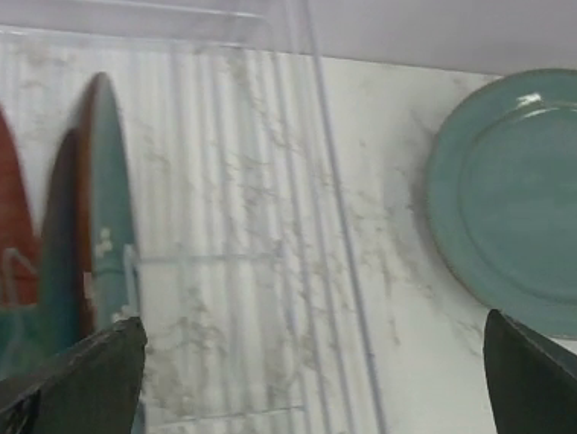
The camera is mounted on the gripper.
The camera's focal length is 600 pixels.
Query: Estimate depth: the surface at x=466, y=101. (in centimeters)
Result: approx. 48.2 cm
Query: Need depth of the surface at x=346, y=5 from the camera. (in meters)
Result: approx. 0.504 m
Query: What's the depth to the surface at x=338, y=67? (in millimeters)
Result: approx. 556 mm
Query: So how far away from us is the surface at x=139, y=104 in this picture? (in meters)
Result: approx. 0.488 m
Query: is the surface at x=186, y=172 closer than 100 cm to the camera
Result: yep
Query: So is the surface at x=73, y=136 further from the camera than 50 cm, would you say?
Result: nope
